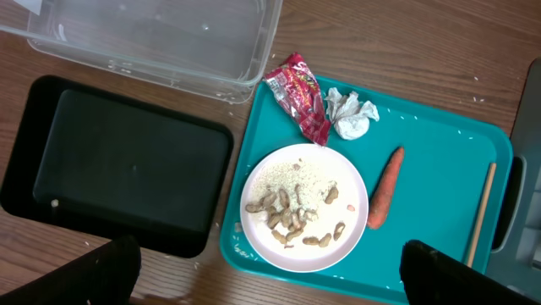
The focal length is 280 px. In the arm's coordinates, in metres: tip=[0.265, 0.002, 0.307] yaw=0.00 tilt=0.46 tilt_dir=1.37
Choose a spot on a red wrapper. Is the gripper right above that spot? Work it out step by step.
Red wrapper: at (292, 83)
Spot straight below the gripper: (250, 176)
Error right in the picture ≈ 0.057 m
Error up in the picture ≈ 0.131 m
Picture right, in the arm's axes = (cos(yaw), sin(yaw)) = (cos(0.00), sin(0.00)) = (1.000, 0.000)
Picture up, in the arm's axes = (-sin(yaw), cos(yaw)) = (0.000, 1.000)
Move = error right * picture right + error up * picture up = 0.057 * (1.000, 0.000) + 0.131 * (0.000, 1.000) = (0.057, 0.131) m
New position = tip + move = (0.265, 0.002) + (0.057, 0.131) = (0.322, 0.133) m
Distance to move = sqrt(0.057^2 + 0.131^2) = 0.143 m
Lined up (within 0.02 m)? 0.143 >= 0.02, so no
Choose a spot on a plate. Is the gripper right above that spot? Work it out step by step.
Plate: at (319, 258)
Spot straight below the gripper: (250, 176)
Error right in the picture ≈ 0.104 m
Error up in the picture ≈ -0.123 m
Picture right, in the arm's axes = (cos(yaw), sin(yaw)) = (cos(0.00), sin(0.00)) = (1.000, 0.000)
Picture up, in the arm's axes = (-sin(yaw), cos(yaw)) = (0.000, 1.000)
Move = error right * picture right + error up * picture up = 0.104 * (1.000, 0.000) + (-0.123) * (0.000, 1.000) = (0.104, -0.123) m
New position = tip + move = (0.265, 0.002) + (0.104, -0.123) = (0.369, -0.121) m
Distance to move = sqrt(0.104^2 + (-0.123)^2) = 0.161 m
Lined up (within 0.02 m)? 0.161 >= 0.02, so no
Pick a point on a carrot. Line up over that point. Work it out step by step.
Carrot: at (380, 204)
Spot straight below the gripper: (250, 176)
Error right in the picture ≈ 0.188 m
Error up in the picture ≈ -0.040 m
Picture right, in the arm's axes = (cos(yaw), sin(yaw)) = (cos(0.00), sin(0.00)) = (1.000, 0.000)
Picture up, in the arm's axes = (-sin(yaw), cos(yaw)) = (0.000, 1.000)
Move = error right * picture right + error up * picture up = 0.188 * (1.000, 0.000) + (-0.040) * (0.000, 1.000) = (0.188, -0.040) m
New position = tip + move = (0.265, 0.002) + (0.188, -0.040) = (0.453, -0.038) m
Distance to move = sqrt(0.188^2 + (-0.040)^2) = 0.192 m
Lined up before moving (within 0.02 m)? 0.192 >= 0.02, so no
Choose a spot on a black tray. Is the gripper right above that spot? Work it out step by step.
Black tray: at (117, 158)
Spot straight below the gripper: (250, 176)
Error right in the picture ≈ -0.192 m
Error up in the picture ≈ 0.024 m
Picture right, in the arm's axes = (cos(yaw), sin(yaw)) = (cos(0.00), sin(0.00)) = (1.000, 0.000)
Picture up, in the arm's axes = (-sin(yaw), cos(yaw)) = (0.000, 1.000)
Move = error right * picture right + error up * picture up = -0.192 * (1.000, 0.000) + 0.024 * (0.000, 1.000) = (-0.192, 0.024) m
New position = tip + move = (0.265, 0.002) + (-0.192, 0.024) = (0.073, 0.026) m
Distance to move = sqrt((-0.192)^2 + 0.024^2) = 0.193 m
Lined up (within 0.02 m)? 0.193 >= 0.02, so no
